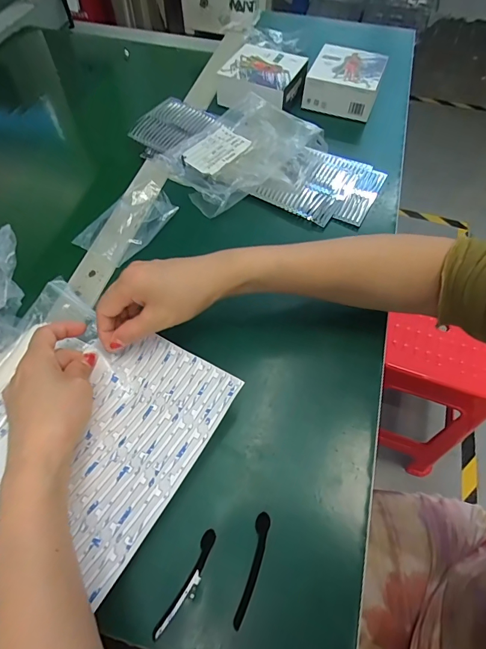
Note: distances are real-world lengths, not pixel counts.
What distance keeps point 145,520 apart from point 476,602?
320 millimetres

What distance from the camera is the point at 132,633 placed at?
0.864ft

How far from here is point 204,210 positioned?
47.7 cm

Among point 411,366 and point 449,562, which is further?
point 411,366

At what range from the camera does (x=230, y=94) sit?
57.5 cm

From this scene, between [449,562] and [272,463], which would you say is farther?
[449,562]

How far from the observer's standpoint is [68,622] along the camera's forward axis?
200 millimetres

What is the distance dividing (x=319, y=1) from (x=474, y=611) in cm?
248.2

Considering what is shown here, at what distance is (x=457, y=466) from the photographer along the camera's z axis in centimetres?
108.8

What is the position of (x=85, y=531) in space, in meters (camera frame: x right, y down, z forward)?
(-0.114, 0.150, 0.277)

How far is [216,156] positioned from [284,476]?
395 mm

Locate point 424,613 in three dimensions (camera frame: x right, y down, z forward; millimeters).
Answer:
(191, 304, 403)

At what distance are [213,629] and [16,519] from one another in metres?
0.158

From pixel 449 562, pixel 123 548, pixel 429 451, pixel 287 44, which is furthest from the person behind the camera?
pixel 429 451

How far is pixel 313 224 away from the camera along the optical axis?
0.469 meters

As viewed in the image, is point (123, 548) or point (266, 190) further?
point (266, 190)

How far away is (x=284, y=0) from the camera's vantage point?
2036mm

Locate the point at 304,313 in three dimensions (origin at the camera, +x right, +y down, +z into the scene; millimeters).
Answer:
(65, -12, 409)

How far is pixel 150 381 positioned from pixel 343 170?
399 mm

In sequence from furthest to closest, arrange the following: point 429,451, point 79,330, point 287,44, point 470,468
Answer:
point 470,468 > point 429,451 > point 287,44 > point 79,330

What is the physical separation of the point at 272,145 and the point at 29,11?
659 mm

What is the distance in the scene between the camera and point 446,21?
6.344 ft

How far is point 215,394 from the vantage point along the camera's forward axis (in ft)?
1.031
